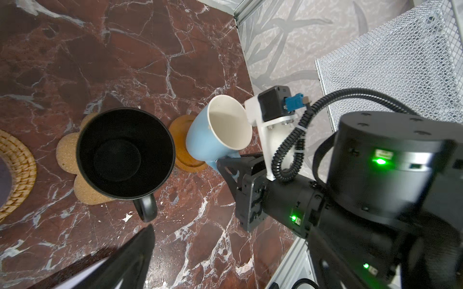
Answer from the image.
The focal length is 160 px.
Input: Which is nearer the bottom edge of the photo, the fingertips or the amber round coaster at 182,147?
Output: The fingertips.
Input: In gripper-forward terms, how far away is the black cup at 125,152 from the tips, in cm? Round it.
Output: ~16 centimeters.
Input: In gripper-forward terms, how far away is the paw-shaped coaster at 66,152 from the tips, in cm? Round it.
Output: ~12 centimeters.
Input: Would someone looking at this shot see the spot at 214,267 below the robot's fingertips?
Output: Yes.
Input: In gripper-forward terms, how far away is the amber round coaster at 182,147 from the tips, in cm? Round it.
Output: ~22 centimeters.
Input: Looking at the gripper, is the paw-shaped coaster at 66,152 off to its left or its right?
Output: Left.
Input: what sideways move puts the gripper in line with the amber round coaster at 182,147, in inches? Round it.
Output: 3 inches left.
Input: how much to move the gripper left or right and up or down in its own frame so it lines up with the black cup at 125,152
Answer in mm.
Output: 158 millimeters left and 35 millimeters down.
